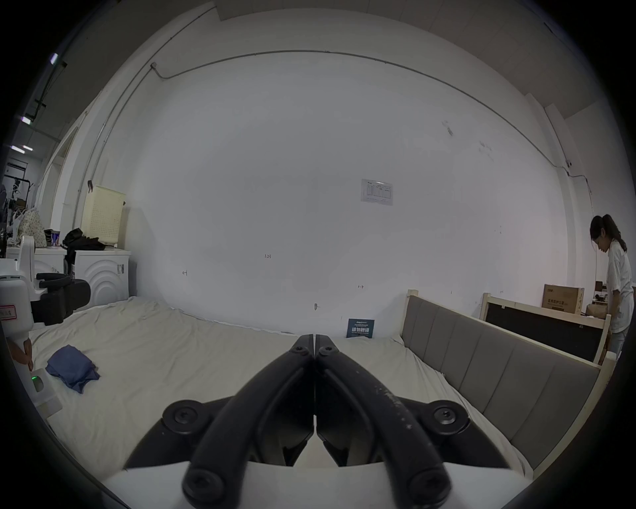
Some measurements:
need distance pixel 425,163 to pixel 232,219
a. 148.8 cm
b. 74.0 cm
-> a
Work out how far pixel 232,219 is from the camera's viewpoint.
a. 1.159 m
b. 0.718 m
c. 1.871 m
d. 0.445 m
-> a
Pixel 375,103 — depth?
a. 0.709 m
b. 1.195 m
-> b
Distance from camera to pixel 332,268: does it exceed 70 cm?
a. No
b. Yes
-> b
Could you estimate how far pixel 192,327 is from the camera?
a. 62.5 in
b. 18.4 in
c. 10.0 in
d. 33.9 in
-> d
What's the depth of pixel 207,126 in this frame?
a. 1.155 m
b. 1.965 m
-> a
